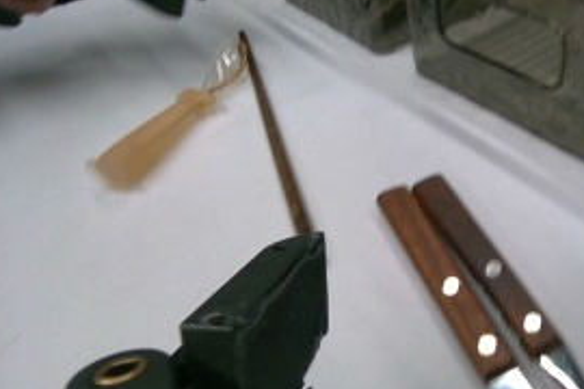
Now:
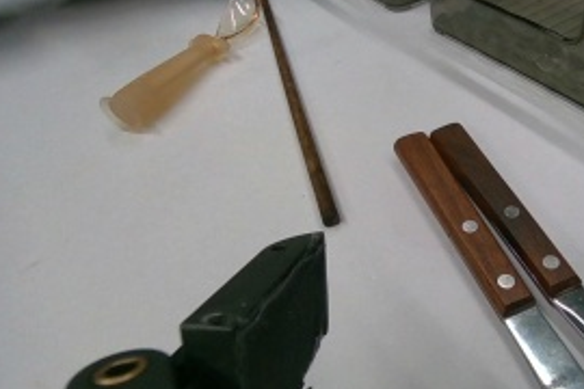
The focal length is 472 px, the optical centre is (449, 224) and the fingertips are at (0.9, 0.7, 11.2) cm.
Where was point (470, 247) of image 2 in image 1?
[451, 308]
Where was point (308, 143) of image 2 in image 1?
[293, 196]
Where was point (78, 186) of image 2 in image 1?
[63, 252]
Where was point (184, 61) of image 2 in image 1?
[171, 117]
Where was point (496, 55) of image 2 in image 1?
[479, 98]
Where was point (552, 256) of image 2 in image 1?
[534, 314]
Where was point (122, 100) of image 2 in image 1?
[108, 161]
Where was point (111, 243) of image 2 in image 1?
[94, 311]
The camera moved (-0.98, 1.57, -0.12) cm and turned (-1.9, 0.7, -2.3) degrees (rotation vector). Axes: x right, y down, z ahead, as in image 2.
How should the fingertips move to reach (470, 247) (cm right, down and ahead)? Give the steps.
Match in image 1: (451, 308)
Lens distortion: small
With the camera's turn undone = (451, 308) rotated by (1.9, -0.7, 2.3) degrees = (442, 292)
Disparity in y = 292 − 247 = 45 px
Pixels from centre = 292 − 224 = 68 px
Depth = (focal length × move down − pixels from centre × move ahead) ÷ disparity = (472 × 1.57 − 68 × (-0.12)) ÷ 45 = (741.04 − (-8.16)) ÷ 45 = 749.2 ÷ 45 = 16.6 cm
Right of the camera = (x − centre x) × depth ÷ focal length = (470 − 449) × 16.6 ÷ 472 = 0.7 cm
Down from the camera = (y − centre y) × depth ÷ focal length = (247 − 224) × 16.6 ÷ 472 = 0.8 cm
Offset = (right, down, depth) − fingertips = (0.7, 0.8, 16.6) − (0.9, 0.7, 11.2) = (-0.2, 0.1, 5.4) cm
Between the fingers? no
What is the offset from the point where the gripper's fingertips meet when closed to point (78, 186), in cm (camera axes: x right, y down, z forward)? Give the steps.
Match in image 1: (63, 252)
Lens distortion: small
With the camera's turn undone = (63, 252) rotated by (1.9, -0.7, 2.3) degrees = (53, 221)
Disparity in y = 221 − 186 = 35 px
Pixels from centre = 221 − 224 = -3 px
Depth = (focal length × move down − pixels from centre × move ahead) ÷ disparity = (472 × 1.57 − (-3) × (-0.12)) ÷ 35 = (741.04 − 0.36) ÷ 35 = 740.68 ÷ 35 = 21.2 cm
Right of the camera ≈ -16.9 cm
Down from the camera ≈ -1.7 cm
Offset = (right, down, depth) − fingertips = (-16.9, -1.7, 21.2) − (0.9, 0.7, 11.2) = (-17.8, -2.4, 10.0) cm
Between the fingers? no
